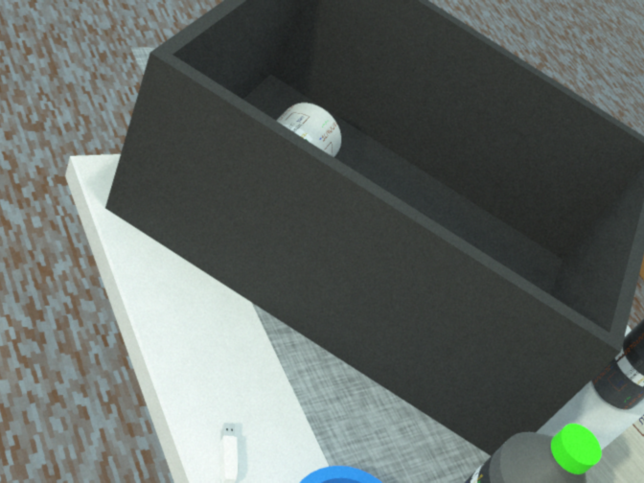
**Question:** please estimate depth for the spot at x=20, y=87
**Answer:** approximately 1994 mm

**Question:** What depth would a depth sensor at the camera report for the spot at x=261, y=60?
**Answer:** approximately 889 mm

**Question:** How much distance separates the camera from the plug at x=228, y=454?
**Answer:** approximately 629 mm

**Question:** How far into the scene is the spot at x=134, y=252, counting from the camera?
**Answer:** approximately 734 mm

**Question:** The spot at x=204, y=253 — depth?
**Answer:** approximately 734 mm

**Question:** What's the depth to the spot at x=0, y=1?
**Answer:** approximately 2162 mm

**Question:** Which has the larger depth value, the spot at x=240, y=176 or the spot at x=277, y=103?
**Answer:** the spot at x=277, y=103

